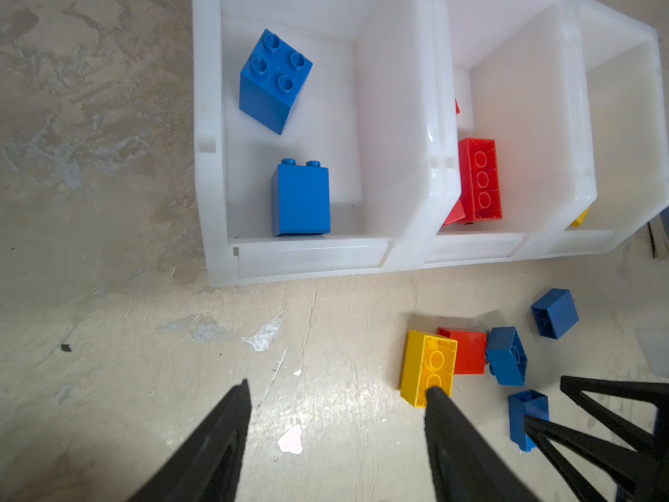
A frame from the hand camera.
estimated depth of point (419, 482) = 0.230 m
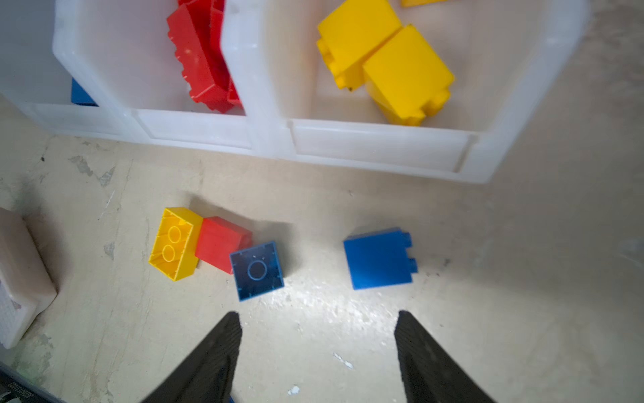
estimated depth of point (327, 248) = 0.173 m
